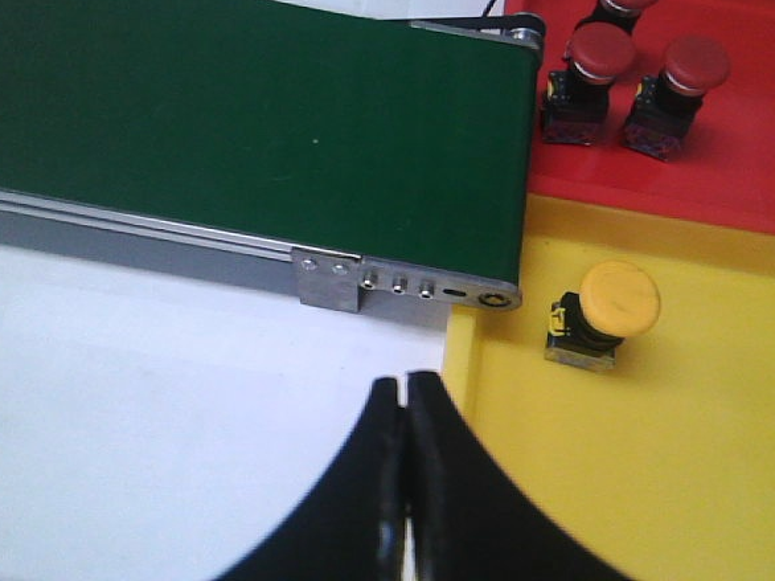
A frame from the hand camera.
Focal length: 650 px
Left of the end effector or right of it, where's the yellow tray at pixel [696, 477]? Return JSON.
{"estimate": "right"}
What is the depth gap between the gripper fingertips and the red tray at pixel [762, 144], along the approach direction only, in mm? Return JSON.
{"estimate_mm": 343}
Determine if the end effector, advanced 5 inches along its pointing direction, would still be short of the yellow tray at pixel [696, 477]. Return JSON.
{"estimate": true}
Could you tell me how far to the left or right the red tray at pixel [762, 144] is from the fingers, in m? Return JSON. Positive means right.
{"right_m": 0.238}
